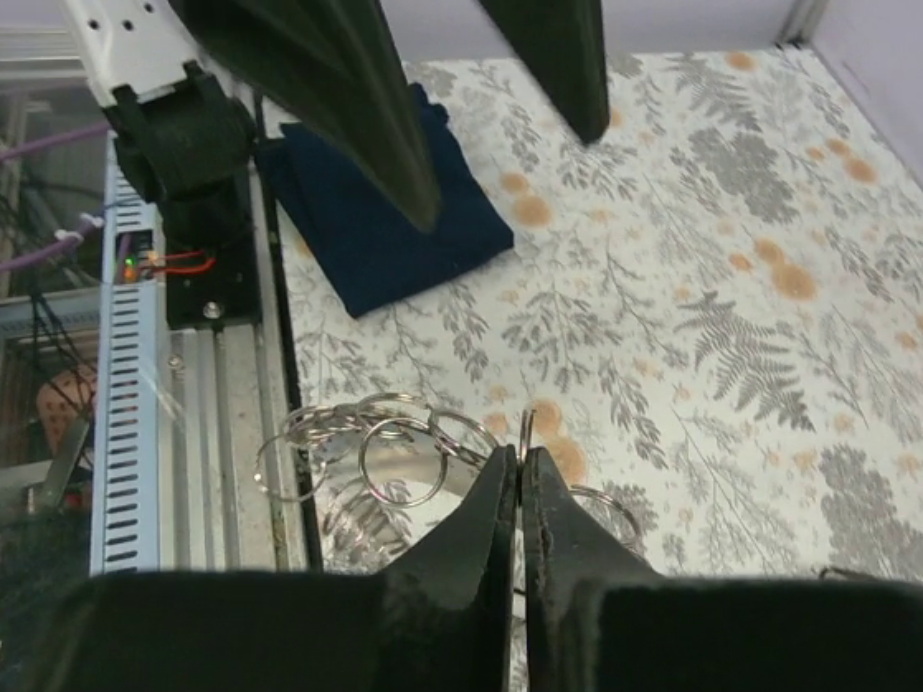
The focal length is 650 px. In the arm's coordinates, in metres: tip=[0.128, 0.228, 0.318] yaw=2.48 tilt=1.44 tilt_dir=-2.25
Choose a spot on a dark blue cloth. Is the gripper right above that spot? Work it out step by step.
Dark blue cloth: pixel (372, 253)
Where the gripper would land: (461, 665)
Error right in the image ≈ -0.095 m
Error up in the image ≈ 0.316 m
Image right, in the arm's axes = (cos(yaw), sin(yaw)) = (cos(2.48), sin(2.48)) = (-0.789, 0.614)
Image up, in the arm's axes = (-sin(yaw), cos(yaw)) = (-0.614, -0.789)
Move = error right × image right + error up × image up = -0.095 × (-0.789, 0.614) + 0.316 × (-0.614, -0.789) = (-0.119, -0.308) m
New position = tip + move = (0.128, 0.228) + (-0.119, -0.308) = (0.009, -0.080) m
Length of the move = √((-0.119)² + (-0.308)²) = 0.330 m
Lined up (within 0.02 m)? 0.330 ≥ 0.02, so no
